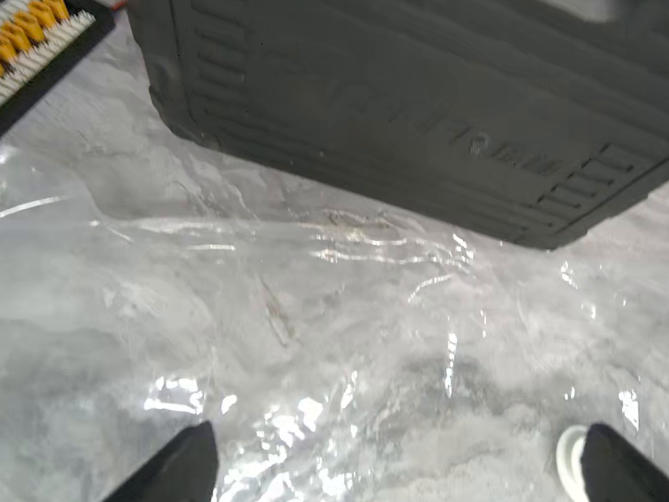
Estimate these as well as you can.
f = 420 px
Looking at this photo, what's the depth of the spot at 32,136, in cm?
35.3 centimetres.

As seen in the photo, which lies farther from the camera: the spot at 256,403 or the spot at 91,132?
The spot at 91,132.

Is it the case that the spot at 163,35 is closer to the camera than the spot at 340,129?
Yes.

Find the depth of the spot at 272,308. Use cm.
33.5 centimetres.

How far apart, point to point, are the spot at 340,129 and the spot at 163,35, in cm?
11.6 centimetres.

